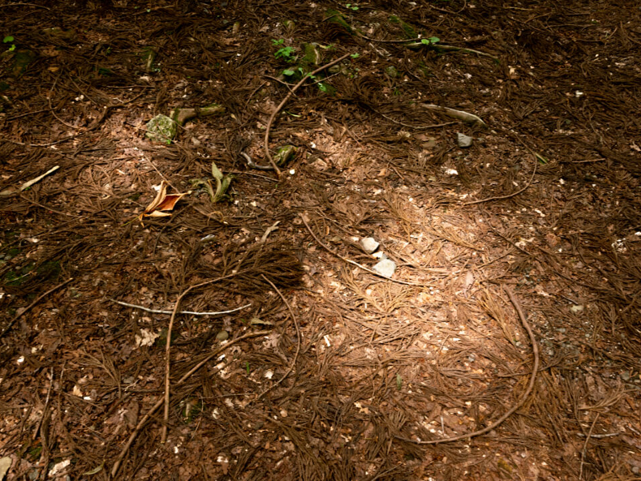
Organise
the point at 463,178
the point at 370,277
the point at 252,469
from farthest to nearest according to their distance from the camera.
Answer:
the point at 463,178
the point at 370,277
the point at 252,469

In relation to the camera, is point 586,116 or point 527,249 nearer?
point 527,249

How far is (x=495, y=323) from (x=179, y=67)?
8.22 ft

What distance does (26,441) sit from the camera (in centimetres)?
161

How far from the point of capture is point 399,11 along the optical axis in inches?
133

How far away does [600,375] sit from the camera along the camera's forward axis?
6.14 ft

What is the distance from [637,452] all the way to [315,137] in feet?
7.17

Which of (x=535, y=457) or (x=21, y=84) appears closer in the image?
(x=535, y=457)

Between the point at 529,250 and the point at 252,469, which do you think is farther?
the point at 529,250

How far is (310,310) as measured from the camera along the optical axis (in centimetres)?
201

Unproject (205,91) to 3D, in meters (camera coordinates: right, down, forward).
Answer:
(-0.74, -0.96, 2.77)

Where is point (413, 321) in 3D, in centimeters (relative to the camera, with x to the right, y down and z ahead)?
(44, 38, 200)

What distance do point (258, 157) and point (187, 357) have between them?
1.22 meters

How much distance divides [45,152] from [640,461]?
323 cm

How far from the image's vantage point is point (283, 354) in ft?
6.14

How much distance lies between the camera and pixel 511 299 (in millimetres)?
2063

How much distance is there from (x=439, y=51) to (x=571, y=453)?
2.68 metres

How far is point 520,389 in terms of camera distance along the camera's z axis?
1.81 m

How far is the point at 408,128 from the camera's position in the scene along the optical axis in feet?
9.02

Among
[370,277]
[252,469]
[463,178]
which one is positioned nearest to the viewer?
[252,469]

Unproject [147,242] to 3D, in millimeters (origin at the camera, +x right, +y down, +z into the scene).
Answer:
(-869, 8, 2151)

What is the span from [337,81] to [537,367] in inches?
82.4

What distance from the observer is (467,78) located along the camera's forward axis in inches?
119
